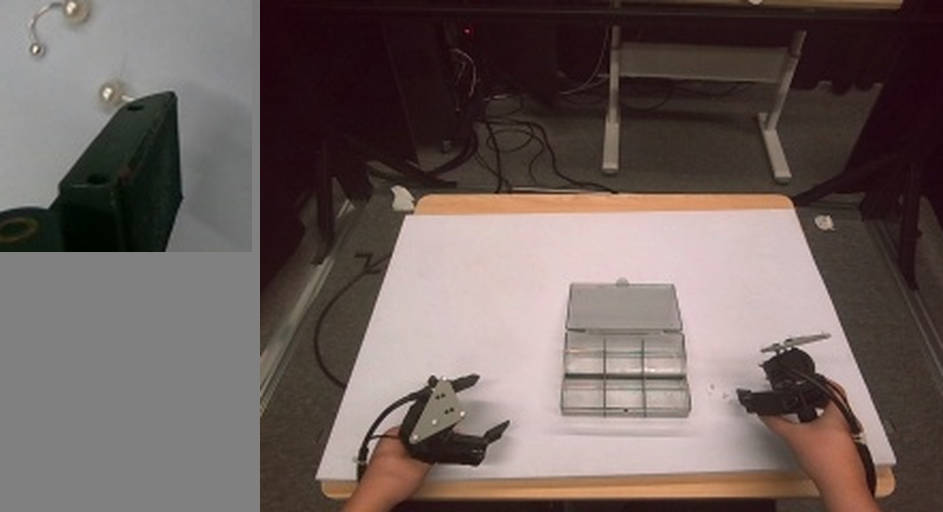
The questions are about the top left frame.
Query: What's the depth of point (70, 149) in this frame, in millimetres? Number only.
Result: 124
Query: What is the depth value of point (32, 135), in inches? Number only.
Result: 5.0
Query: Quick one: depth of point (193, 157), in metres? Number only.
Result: 0.115
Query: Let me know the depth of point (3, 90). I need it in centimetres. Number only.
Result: 13.0
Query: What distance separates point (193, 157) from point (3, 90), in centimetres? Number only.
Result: 4.6
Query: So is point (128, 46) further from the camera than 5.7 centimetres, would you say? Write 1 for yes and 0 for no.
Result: 1
